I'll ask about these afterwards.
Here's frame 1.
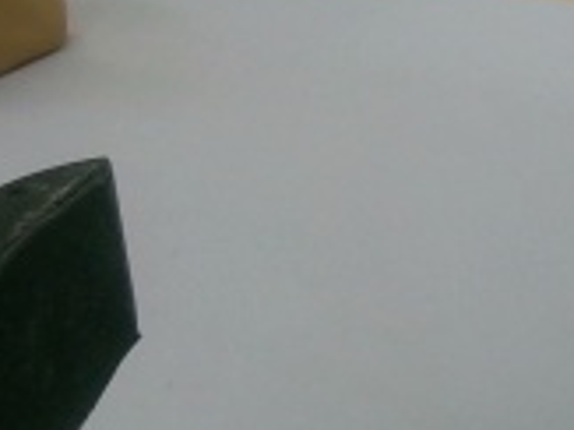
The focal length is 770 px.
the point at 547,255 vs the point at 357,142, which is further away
the point at 357,142
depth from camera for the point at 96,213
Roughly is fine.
approximately 4 in
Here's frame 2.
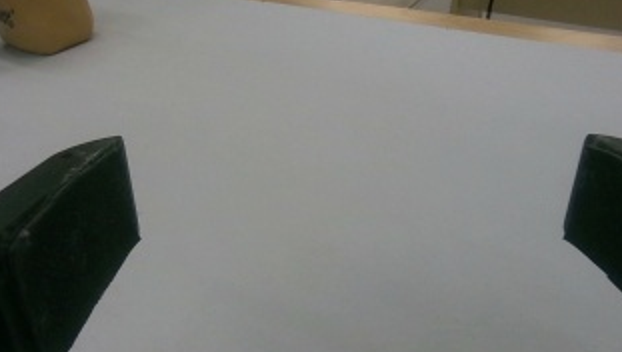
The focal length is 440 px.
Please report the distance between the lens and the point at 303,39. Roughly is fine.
approximately 15 in
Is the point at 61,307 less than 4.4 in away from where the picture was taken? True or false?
true
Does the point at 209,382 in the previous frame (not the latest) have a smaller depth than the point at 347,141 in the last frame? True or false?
true
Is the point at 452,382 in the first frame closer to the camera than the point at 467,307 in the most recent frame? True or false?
false
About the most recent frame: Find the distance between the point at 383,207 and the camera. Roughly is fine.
approximately 8 in
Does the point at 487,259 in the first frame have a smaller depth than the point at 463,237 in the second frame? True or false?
false
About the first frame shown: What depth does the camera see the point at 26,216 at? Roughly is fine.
approximately 3 in
